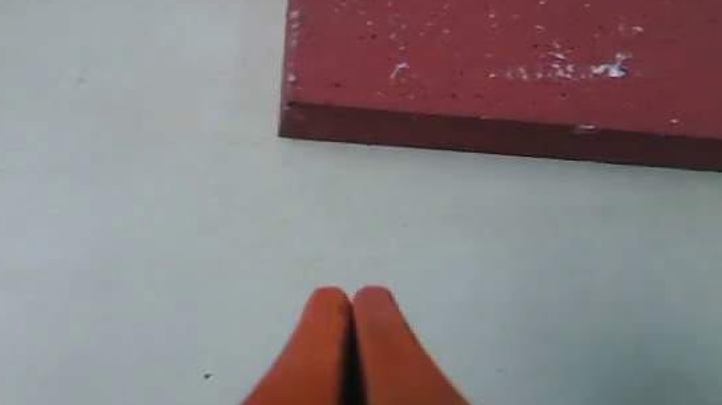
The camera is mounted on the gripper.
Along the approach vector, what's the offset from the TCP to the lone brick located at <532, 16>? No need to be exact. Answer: about 0.19 m
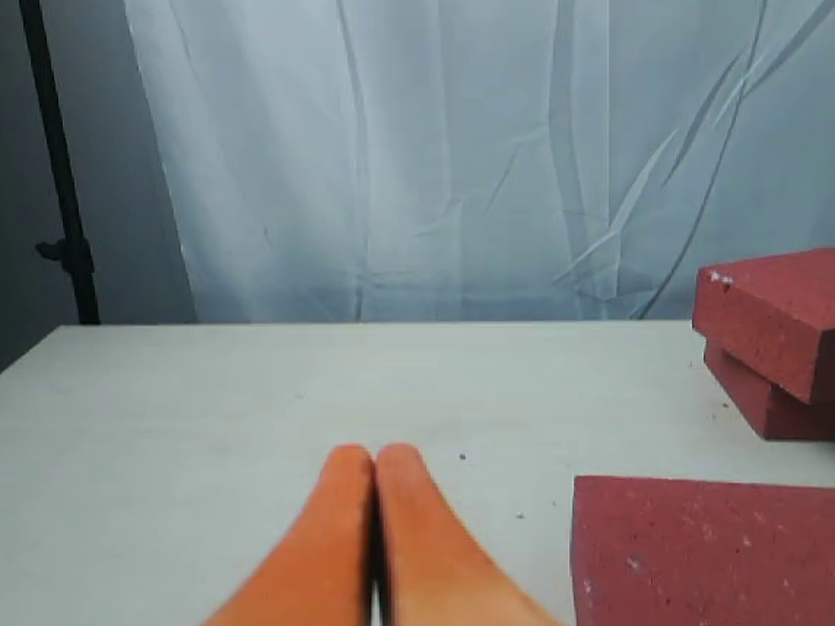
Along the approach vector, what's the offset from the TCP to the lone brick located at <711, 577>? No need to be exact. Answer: about 0.16 m
